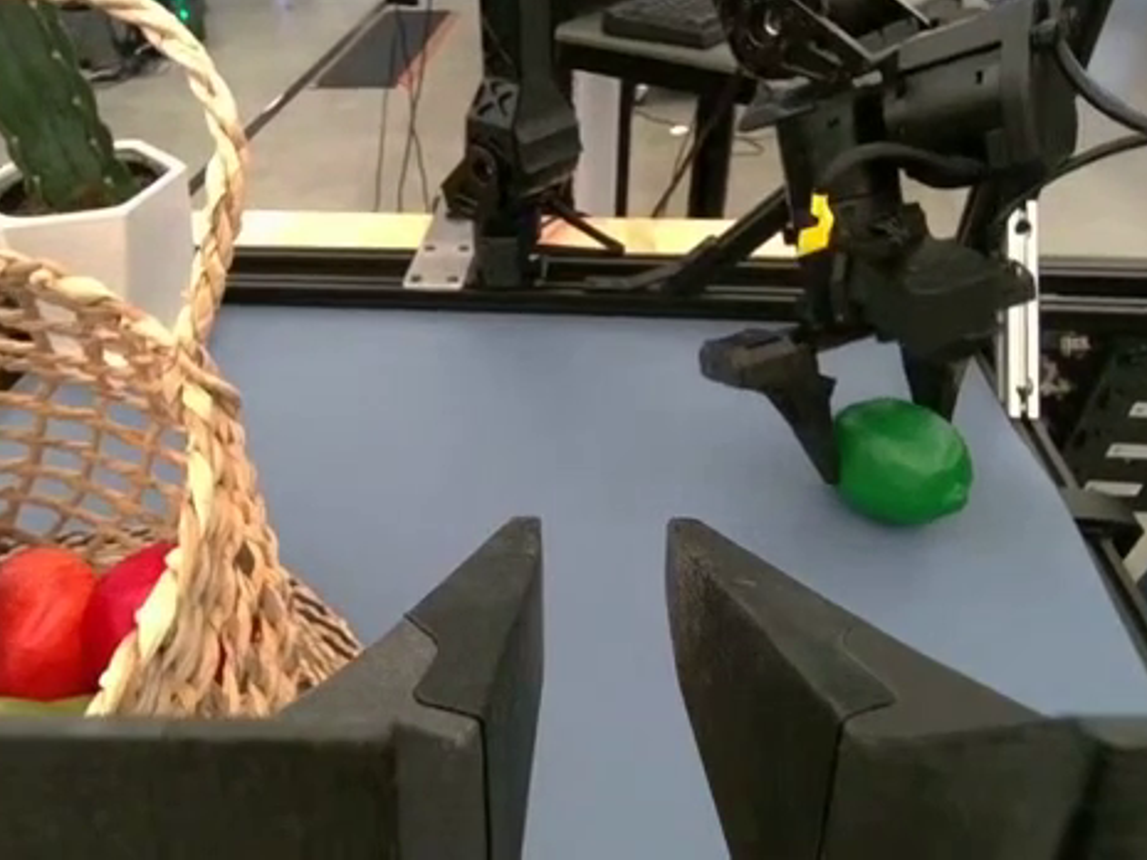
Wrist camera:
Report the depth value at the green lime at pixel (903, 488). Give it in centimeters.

44

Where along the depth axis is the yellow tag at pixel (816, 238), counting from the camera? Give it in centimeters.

42

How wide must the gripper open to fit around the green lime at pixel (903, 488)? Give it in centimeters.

7

